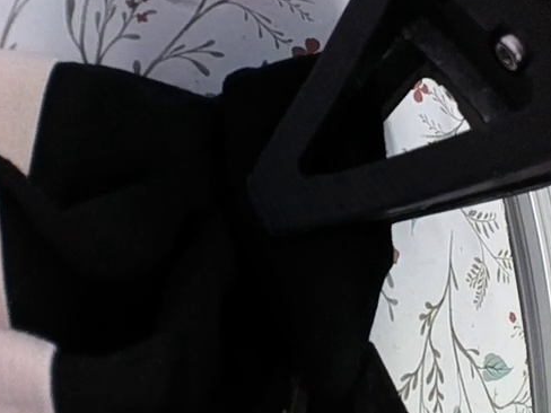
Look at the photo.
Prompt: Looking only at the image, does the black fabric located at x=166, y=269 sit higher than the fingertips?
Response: Yes.

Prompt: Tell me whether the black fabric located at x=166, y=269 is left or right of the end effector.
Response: Left.

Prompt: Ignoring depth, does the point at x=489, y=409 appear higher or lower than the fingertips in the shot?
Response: Lower.

